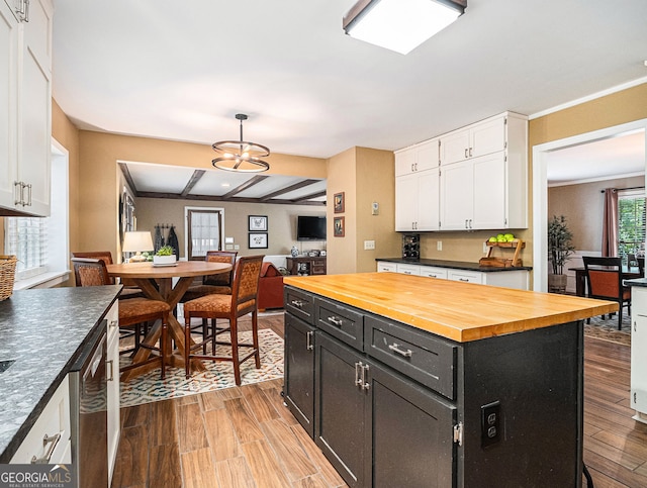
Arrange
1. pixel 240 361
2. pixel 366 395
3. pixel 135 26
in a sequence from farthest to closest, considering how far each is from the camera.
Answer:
pixel 240 361
pixel 135 26
pixel 366 395

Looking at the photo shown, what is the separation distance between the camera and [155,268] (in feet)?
10.8

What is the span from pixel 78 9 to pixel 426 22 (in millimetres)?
1937

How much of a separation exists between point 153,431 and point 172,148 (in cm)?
359

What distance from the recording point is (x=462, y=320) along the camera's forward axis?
112cm

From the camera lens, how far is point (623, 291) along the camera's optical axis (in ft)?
14.6

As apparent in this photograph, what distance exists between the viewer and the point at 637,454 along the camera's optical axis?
6.19ft

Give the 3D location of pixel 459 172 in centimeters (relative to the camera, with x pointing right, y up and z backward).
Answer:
(162, 86, -418)

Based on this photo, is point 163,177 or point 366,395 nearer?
point 366,395

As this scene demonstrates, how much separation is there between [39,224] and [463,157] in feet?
14.8

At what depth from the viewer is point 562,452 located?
127 cm

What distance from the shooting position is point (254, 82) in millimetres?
2871

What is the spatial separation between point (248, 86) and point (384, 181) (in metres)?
2.74

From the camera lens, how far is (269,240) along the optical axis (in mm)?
10000

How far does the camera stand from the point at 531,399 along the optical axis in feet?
3.90

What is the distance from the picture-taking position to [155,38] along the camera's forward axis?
7.43ft

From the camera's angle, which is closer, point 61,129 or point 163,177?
point 61,129

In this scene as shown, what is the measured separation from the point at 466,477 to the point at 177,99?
3.46 metres

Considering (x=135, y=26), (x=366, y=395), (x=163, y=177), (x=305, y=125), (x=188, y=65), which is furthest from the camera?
(x=163, y=177)

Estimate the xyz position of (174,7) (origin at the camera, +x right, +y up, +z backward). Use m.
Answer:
(-0.84, 1.33, -1.96)

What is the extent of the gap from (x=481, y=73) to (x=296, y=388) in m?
2.70

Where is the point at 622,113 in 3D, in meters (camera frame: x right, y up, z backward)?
(2.55, 1.11, -2.99)
